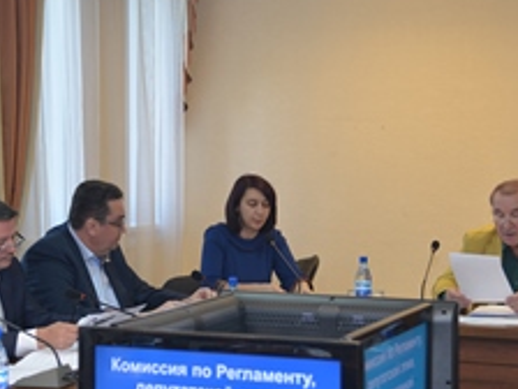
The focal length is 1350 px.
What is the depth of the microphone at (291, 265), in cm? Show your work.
Edge pixels: (272, 235), (305, 290)
Real size across the view ≈ 25.5 cm
Size in the image = √((305 − 272)² + (290 − 235)²) = 64 px
Depth = focal length × real size ÷ size in the image = 1350 × 25.5 ÷ 64 = 537.9 cm
